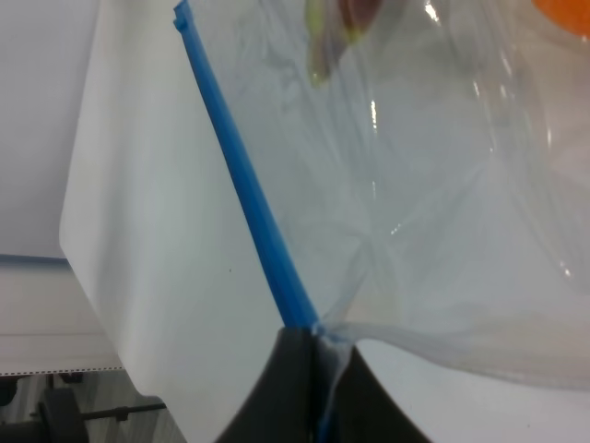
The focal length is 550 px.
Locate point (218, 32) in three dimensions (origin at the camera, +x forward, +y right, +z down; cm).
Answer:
(43.5, -5.8, -14.9)

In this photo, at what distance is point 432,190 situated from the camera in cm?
24.2

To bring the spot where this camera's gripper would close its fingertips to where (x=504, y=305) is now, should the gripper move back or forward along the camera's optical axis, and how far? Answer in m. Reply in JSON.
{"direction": "forward", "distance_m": 0.089}

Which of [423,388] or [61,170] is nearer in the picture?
[423,388]

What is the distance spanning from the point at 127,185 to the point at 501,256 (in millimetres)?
447

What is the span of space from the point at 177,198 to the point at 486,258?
309 mm

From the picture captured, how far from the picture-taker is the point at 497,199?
0.216 metres

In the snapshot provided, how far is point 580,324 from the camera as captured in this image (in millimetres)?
183

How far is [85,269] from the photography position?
673 millimetres

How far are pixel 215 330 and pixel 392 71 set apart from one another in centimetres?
21.8

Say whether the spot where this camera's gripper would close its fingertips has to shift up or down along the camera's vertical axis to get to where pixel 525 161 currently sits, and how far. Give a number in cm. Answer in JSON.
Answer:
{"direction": "up", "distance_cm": 5.4}

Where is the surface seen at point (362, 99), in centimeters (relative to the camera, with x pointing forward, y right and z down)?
(29.0, 3.6, -6.5)

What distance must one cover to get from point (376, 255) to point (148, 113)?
13.92 inches

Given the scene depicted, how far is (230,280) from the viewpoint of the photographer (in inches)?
15.05

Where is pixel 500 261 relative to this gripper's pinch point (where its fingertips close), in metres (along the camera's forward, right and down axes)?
(0.092, 0.074, -0.017)

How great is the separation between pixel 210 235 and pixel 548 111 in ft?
0.873

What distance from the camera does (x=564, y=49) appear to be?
0.198 metres

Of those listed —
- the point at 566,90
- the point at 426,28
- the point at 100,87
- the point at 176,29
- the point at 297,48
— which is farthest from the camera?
the point at 100,87

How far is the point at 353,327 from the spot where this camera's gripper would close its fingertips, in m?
0.161

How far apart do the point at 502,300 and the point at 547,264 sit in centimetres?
2.2

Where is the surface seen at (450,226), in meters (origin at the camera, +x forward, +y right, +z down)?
(0.232, 0.066, 0.001)

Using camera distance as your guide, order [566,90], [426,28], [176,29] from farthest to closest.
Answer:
[176,29]
[426,28]
[566,90]

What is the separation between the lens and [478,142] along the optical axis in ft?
0.737

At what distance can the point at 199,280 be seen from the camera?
0.422 meters

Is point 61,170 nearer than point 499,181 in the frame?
No

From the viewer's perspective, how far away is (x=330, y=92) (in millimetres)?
313

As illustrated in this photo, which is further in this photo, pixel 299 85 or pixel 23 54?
pixel 23 54
